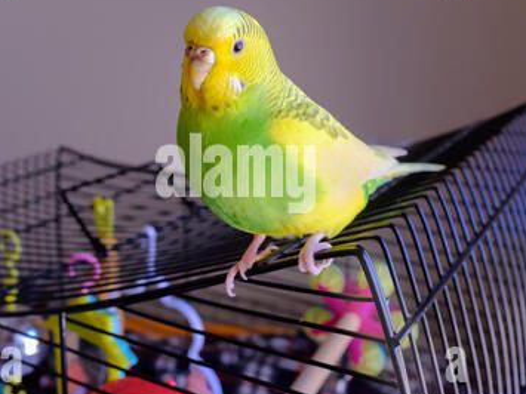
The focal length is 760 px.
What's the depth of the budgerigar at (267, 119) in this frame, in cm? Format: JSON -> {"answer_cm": 25.0}
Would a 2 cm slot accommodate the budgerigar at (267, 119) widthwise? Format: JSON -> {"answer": false}
